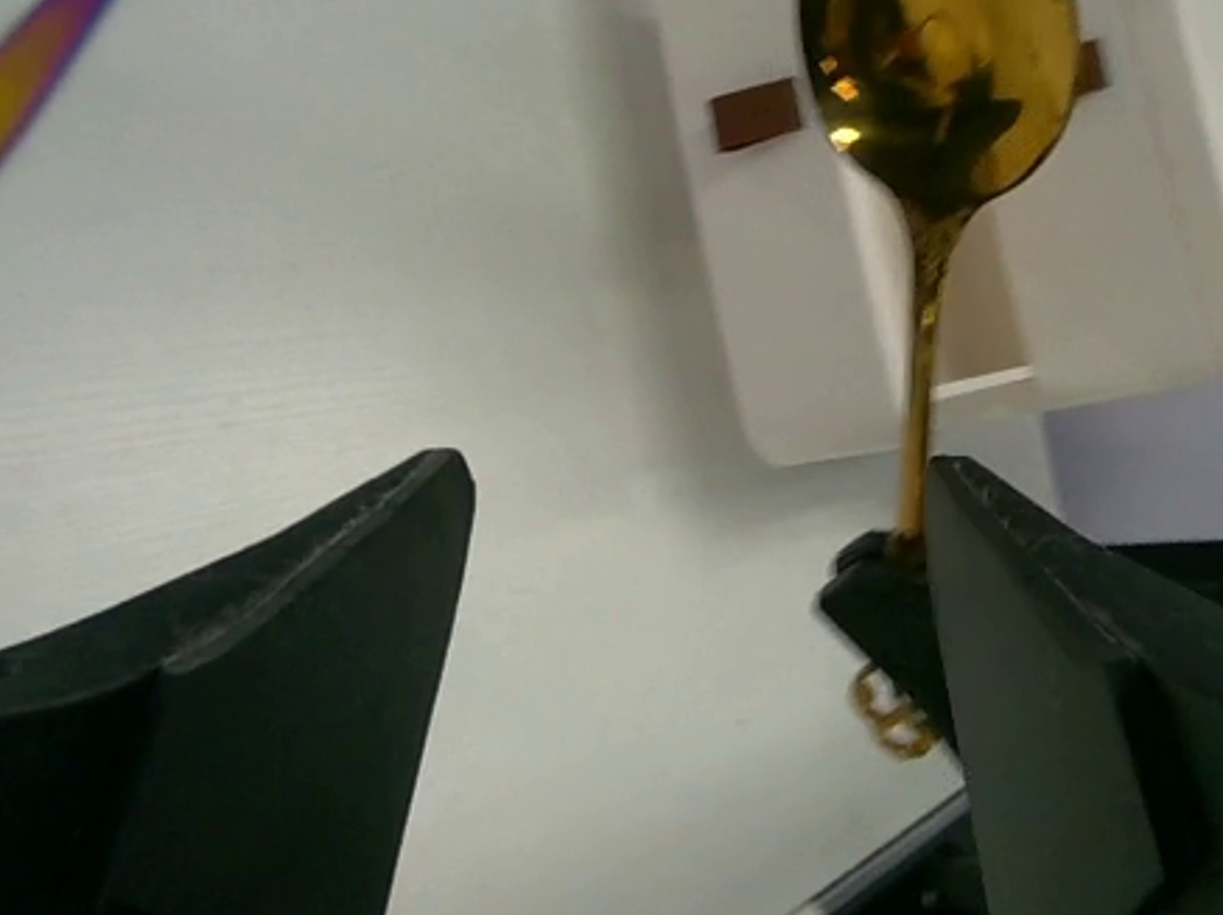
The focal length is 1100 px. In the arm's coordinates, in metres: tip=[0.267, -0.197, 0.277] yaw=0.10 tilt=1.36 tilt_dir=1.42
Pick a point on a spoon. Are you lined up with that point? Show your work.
Spoon: at (936, 9)
Where the gripper would land, going straight down: (30, 616)
Gap right in the picture ~ 0.013 m
Gap up in the picture ~ 0.067 m
Picture right, in the arm's axes = (cos(yaw), sin(yaw)) = (cos(0.10), sin(0.10)) = (0.995, 0.100)
Picture up, in the arm's axes = (-sin(yaw), cos(yaw)) = (-0.100, 0.995)
Move = gap right * picture right + gap up * picture up = 0.013 * (0.995, 0.100) + 0.067 * (-0.100, 0.995) = (0.006, 0.068) m
Goal = tip + move = (0.267, -0.197) + (0.006, 0.068) = (0.273, -0.129) m
Distance to move = sqrt(0.006**2 + 0.068**2) = 0.068 m
Lined up (within 0.02 m)? 0.068 >= 0.02, so no
